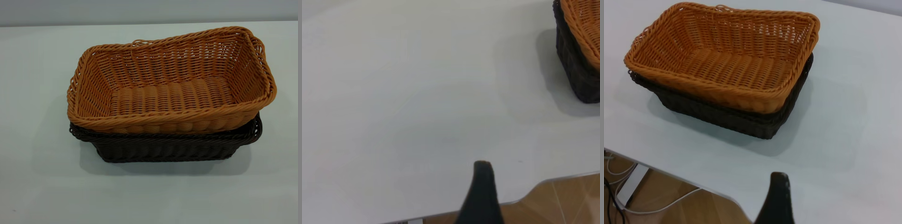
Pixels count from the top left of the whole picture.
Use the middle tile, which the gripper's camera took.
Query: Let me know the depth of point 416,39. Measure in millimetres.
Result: 615
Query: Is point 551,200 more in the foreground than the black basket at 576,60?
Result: No
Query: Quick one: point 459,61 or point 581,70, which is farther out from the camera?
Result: point 459,61
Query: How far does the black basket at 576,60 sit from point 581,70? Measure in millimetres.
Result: 18
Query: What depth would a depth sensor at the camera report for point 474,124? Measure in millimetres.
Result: 522
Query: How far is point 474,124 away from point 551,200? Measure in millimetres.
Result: 987
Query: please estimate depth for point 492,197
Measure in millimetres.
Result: 96
